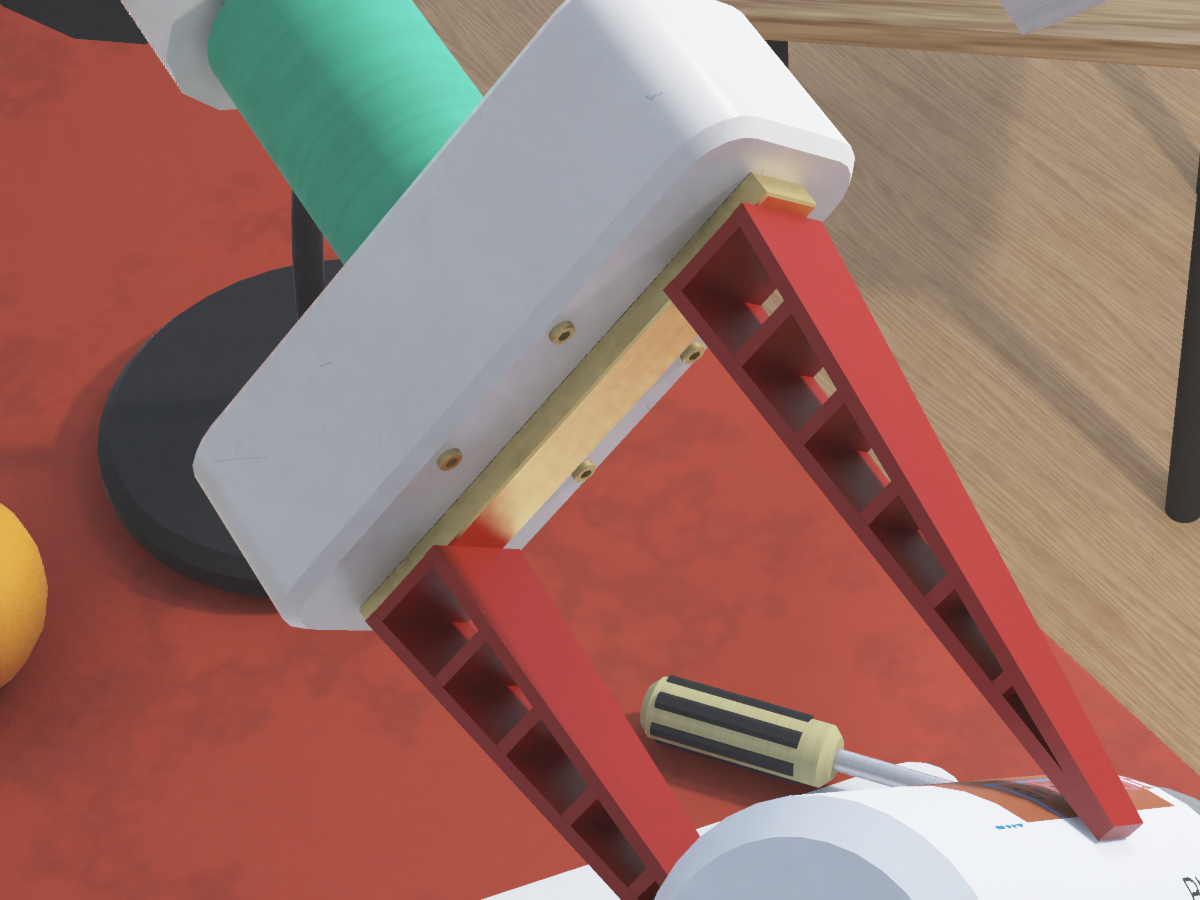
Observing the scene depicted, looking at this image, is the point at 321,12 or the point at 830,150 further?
the point at 321,12

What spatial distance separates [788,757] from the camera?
2.664ft

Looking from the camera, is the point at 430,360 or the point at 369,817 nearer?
the point at 430,360

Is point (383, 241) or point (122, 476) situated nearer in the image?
point (383, 241)

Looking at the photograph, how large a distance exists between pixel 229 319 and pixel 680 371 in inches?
18.01

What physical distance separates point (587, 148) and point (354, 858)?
1.257ft

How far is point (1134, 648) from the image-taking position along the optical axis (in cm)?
200.2

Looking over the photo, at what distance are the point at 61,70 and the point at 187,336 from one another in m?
0.199

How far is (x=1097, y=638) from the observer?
2.011 meters

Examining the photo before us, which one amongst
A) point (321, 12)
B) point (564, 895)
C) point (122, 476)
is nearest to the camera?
point (321, 12)

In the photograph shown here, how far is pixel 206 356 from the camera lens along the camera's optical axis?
0.952 m

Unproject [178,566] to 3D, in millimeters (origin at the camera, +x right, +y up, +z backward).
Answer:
(-138, -38, -896)

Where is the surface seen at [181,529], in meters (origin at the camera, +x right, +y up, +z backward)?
(-0.137, -0.026, -0.894)

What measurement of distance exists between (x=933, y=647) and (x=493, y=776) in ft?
0.473

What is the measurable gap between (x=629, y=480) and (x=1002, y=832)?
0.500 meters

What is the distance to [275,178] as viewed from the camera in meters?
1.047

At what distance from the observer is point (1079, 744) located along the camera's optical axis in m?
0.451

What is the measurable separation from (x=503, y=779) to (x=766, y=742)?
0.271 ft

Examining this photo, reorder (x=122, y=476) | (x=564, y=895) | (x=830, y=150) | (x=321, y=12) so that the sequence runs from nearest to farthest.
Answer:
(x=830, y=150) < (x=321, y=12) < (x=564, y=895) < (x=122, y=476)

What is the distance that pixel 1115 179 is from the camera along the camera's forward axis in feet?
7.787

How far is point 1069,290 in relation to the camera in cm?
227.8

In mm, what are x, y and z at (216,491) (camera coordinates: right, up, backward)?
(-75, -8, -535)

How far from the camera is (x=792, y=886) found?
1.354ft
